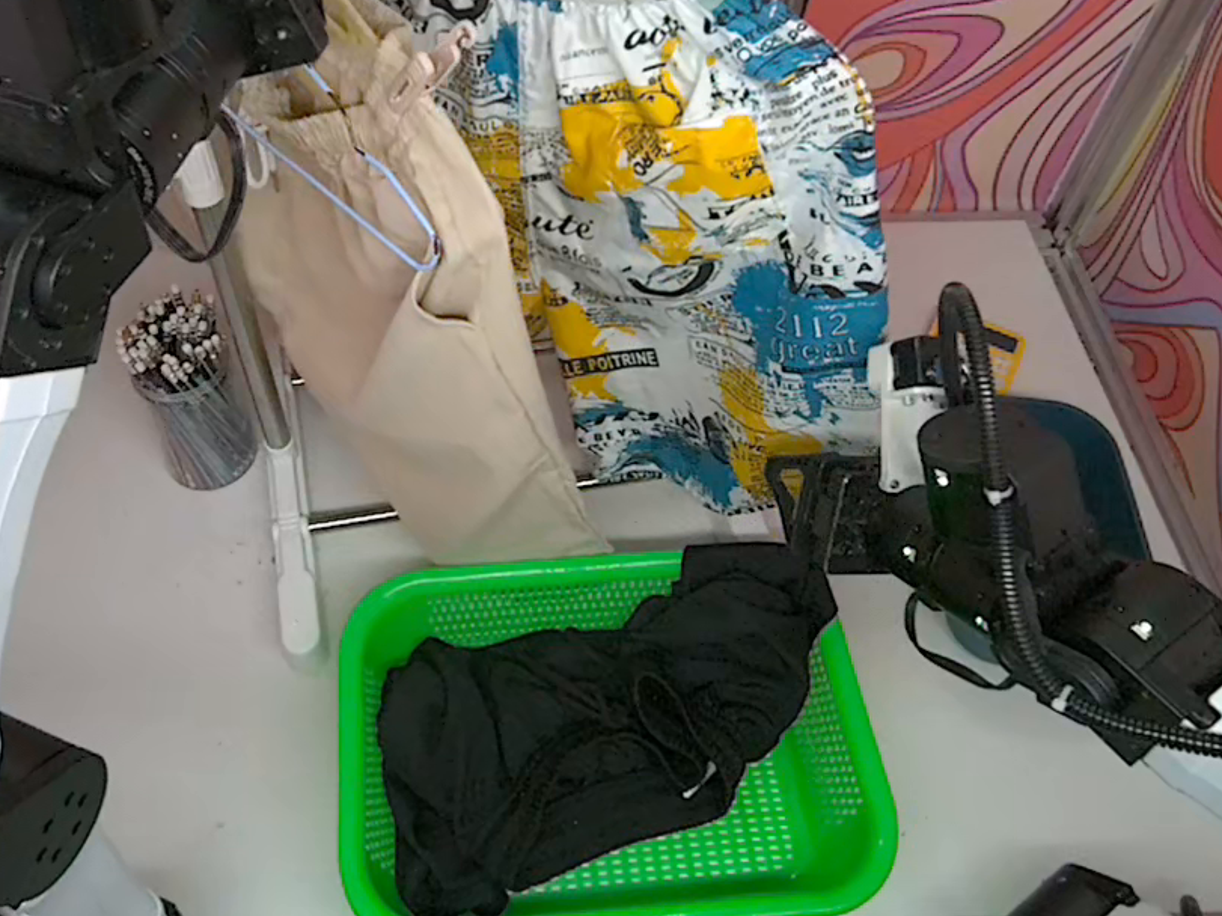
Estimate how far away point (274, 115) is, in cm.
65.3
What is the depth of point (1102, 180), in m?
1.195
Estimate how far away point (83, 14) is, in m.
0.373
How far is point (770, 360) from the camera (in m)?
0.771
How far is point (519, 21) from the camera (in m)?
0.696
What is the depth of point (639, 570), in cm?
85.8
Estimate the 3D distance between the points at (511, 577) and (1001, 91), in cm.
73.5
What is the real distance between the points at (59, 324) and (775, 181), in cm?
44.3
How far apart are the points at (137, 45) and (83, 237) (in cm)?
7.3
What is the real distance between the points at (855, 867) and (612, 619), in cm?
24.4
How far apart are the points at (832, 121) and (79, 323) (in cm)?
43.3
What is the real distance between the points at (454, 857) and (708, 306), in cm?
43.1
